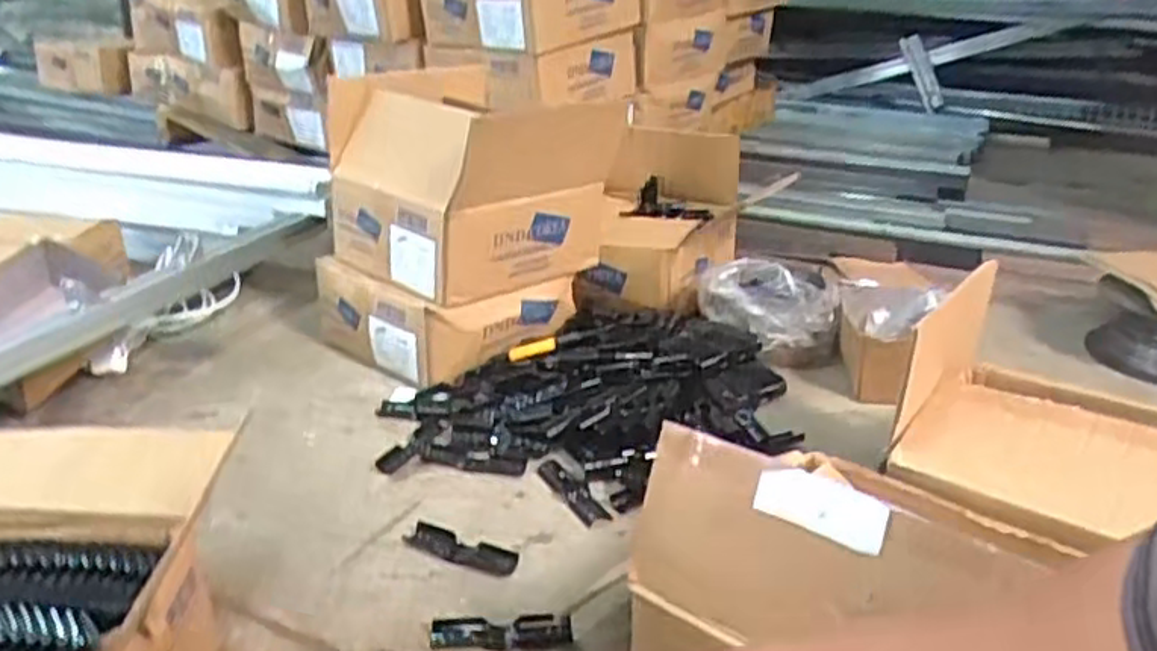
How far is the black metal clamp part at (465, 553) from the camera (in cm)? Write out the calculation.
Opposite edges: (410, 533), (516, 568)
Actual size ~ 11.7 cm
Size in pixels = sqrt((516 - 410)**2 + (568 - 533)**2) = 112 px
Focal length ~ 940 px
Depth = focal length * actual size / size in pixels = 940 * 11.7 / 112 = 98.2 cm
